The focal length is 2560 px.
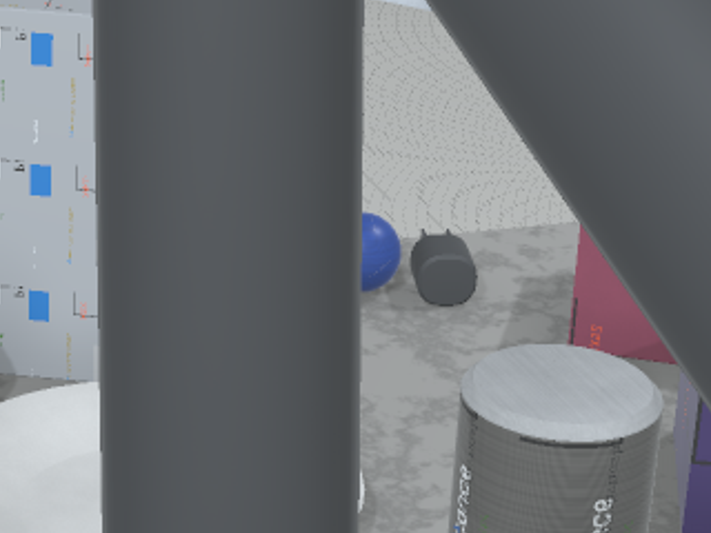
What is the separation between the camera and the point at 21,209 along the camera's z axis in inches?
44.38

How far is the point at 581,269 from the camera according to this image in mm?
1205

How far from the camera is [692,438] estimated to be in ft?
3.45

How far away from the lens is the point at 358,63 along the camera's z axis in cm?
56.0

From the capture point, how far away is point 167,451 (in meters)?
0.56

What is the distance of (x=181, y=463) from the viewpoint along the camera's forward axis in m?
0.56

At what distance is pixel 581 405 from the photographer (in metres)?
0.92

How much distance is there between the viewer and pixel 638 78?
40.8 centimetres
